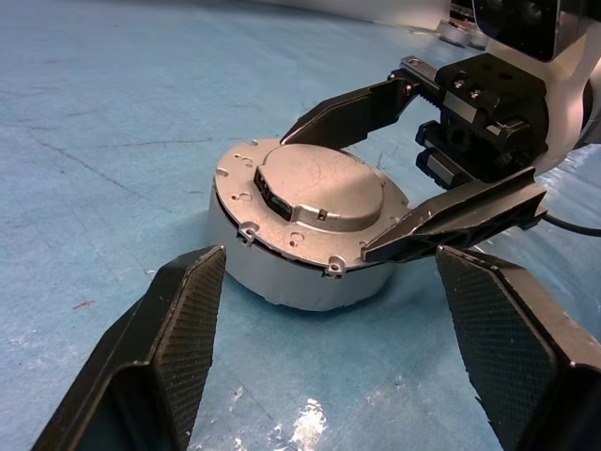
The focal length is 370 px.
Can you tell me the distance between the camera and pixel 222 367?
5.37 inches

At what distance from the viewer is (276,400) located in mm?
132

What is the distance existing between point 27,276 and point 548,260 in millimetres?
296

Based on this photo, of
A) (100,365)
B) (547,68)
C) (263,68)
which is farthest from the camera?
(263,68)

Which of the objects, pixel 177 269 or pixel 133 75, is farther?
pixel 133 75

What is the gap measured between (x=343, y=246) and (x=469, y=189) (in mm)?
58

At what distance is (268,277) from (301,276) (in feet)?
0.047

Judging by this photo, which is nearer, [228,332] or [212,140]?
[228,332]

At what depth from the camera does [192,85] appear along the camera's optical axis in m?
0.320

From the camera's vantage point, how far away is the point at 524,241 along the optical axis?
261 mm

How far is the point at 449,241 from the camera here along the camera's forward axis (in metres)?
0.153

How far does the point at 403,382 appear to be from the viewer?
0.497ft

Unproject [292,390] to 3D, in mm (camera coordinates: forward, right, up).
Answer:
(137, -3, -60)

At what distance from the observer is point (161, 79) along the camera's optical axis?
1.023 feet

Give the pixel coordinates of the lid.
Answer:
(319,194)

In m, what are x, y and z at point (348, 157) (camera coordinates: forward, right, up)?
(0.187, 0.025, 0.036)

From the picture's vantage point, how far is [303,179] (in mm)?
165

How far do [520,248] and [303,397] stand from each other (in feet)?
0.645

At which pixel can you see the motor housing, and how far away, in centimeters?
(282,278), 15.0 centimeters
